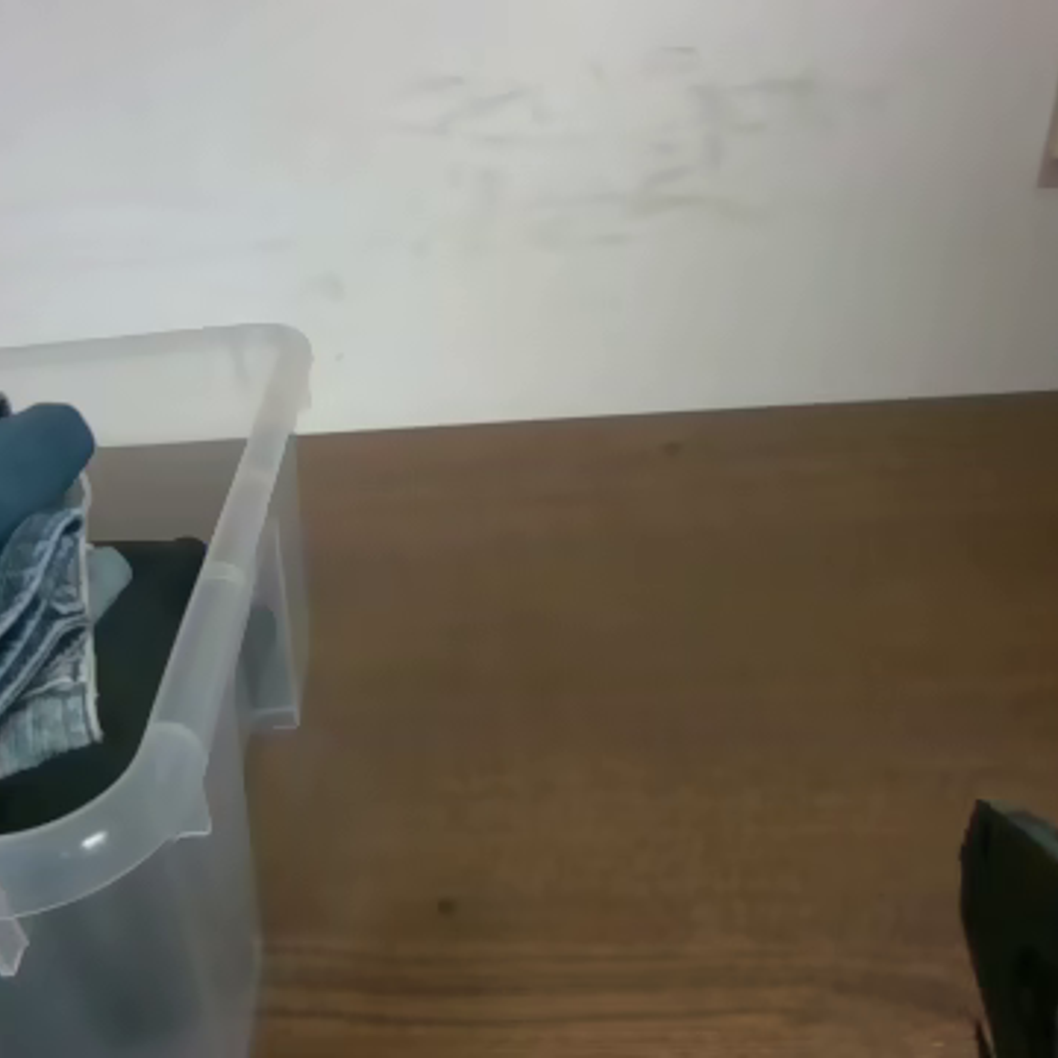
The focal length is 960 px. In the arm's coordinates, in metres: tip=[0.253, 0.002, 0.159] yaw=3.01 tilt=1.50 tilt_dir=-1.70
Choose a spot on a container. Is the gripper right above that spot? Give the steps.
Container: pixel (121, 968)
Spot straight below the gripper: below the image
Error right in the image ~ -0.074 m
Error up in the image ~ 0.067 m
Image right, in the arm's axes = (cos(yaw), sin(yaw)) = (cos(3.01), sin(3.01)) = (-0.991, 0.131)
Image up, in the arm's axes = (-sin(yaw), cos(yaw)) = (-0.131, -0.991)
Move = error right * image right + error up * image up = -0.074 * (-0.991, 0.131) + 0.067 * (-0.131, -0.991) = (0.065, -0.076) m
New position = tip + move = (0.253, 0.002) + (0.065, -0.076) = (0.318, -0.074) m
Length of the move = sqrt(0.065**2 + (-0.076)**2) = 0.100 m
Lined up (within 0.02 m)? 0.100 >= 0.02, so no
